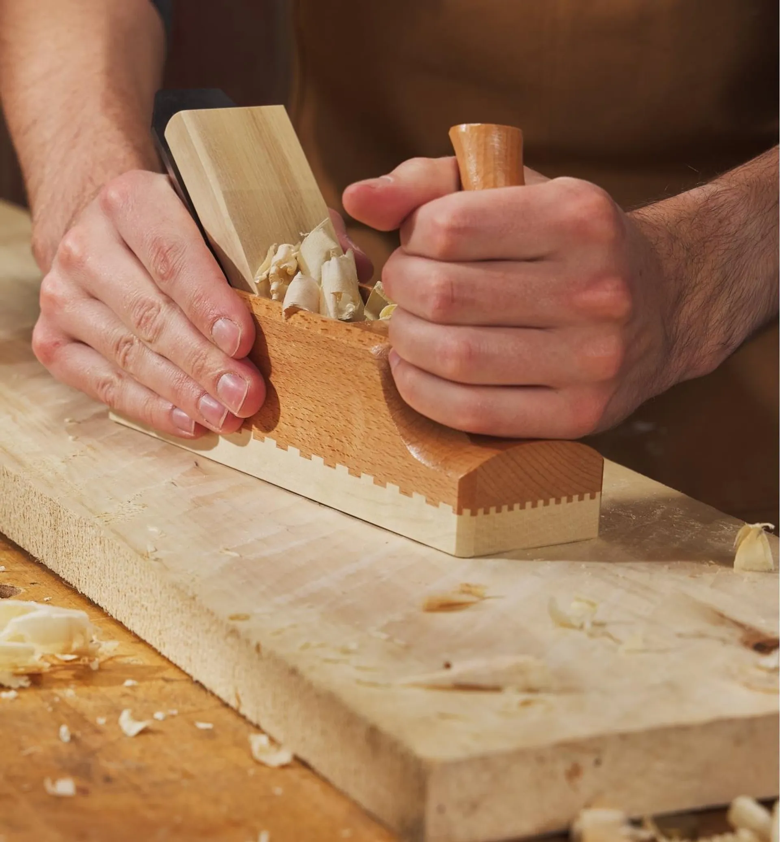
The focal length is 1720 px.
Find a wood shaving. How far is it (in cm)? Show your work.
Position in the image: (487, 675)
Opposite edges: (395, 682), (548, 672)
Size in the image = √((548 − 395)² + (682 − 672)²) = 153 px
True size ≈ 5.0 cm
Distance = focal length × true size ÷ size in the image = 1720 × 5.0 ÷ 153 = 56.2 cm
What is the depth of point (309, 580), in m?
0.622
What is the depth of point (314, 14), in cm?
100.2
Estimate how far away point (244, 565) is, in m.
0.632
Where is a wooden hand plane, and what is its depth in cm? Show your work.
Position in the image: (350, 368)
Opposite edges: (168, 102), (495, 550)
Size in the image = √((495 − 168)² + (550 − 102)²) = 555 px
True size ≈ 22.1 cm
Distance = focal length × true size ÷ size in the image = 1720 × 22.1 ÷ 555 = 68.5 cm
